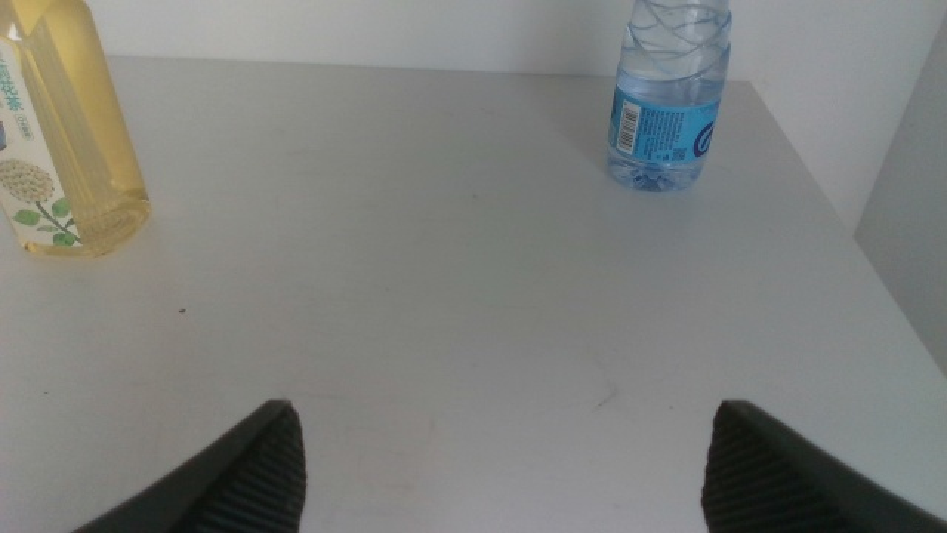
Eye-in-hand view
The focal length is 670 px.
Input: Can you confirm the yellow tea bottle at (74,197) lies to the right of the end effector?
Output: No.
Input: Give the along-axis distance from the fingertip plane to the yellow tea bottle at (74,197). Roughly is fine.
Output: 25 centimeters.
